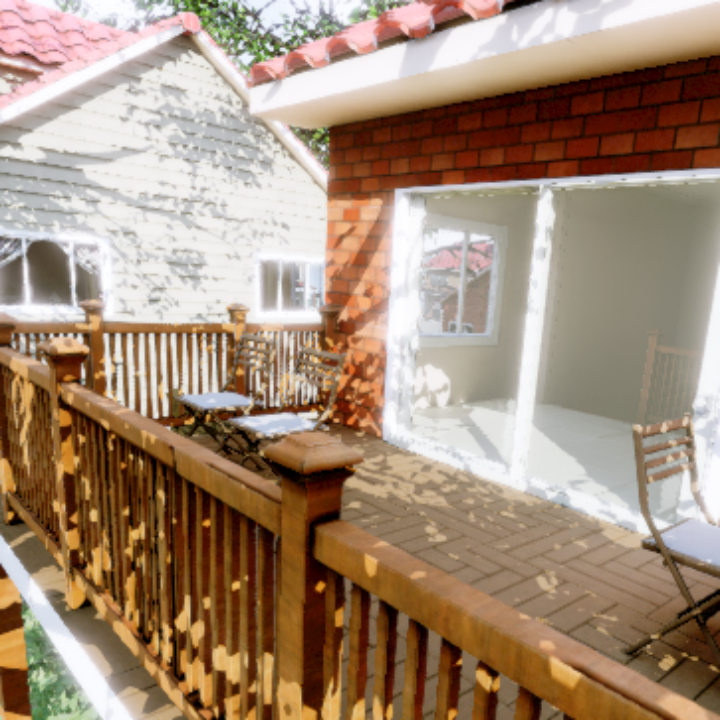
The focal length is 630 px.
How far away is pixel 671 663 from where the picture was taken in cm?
229

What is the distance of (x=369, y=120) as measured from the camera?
570cm

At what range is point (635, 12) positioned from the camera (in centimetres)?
309

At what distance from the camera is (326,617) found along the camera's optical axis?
4.17ft

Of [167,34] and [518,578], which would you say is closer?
[518,578]

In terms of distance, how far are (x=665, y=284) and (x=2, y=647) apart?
9.05 metres

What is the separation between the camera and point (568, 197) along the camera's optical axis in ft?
24.6

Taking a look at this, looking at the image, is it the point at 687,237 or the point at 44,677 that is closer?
the point at 44,677

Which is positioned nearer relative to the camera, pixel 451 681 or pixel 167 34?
pixel 451 681

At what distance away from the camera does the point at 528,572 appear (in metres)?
3.10

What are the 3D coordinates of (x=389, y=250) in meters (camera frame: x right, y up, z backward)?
(0.29, 0.89, -5.56)

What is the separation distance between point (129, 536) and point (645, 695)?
1.84 m

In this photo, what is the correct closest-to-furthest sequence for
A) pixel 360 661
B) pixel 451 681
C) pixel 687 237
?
1. pixel 451 681
2. pixel 360 661
3. pixel 687 237

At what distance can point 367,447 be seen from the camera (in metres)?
5.43

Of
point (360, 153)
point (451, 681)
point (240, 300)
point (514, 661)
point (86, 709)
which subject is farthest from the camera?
point (240, 300)

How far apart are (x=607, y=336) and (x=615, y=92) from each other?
5.17 m

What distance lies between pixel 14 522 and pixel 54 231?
1003cm

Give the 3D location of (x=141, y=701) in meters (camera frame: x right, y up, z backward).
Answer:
(-0.72, -1.15, -2.12)

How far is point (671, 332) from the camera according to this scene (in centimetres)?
961

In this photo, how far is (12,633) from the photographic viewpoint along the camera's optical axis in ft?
15.3

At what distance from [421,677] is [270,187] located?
14.6 metres

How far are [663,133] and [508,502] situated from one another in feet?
7.99

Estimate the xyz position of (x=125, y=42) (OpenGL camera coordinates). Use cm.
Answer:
(-395, 543, -1260)
